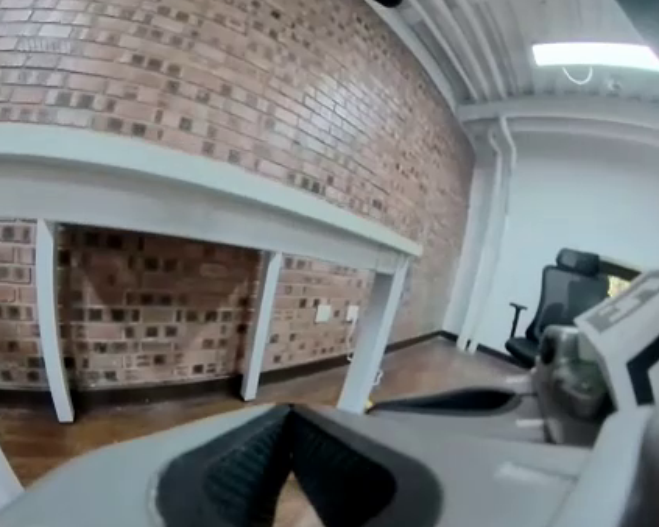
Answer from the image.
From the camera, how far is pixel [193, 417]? About 61.8 centimeters
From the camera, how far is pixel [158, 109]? About 52.5 centimeters
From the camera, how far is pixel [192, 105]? About 59.5 centimeters
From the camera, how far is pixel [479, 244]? About 256.7 centimeters
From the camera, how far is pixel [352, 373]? About 52.9 centimeters
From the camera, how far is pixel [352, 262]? About 37.3 centimeters
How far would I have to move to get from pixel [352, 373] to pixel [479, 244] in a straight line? About 266.4 centimeters
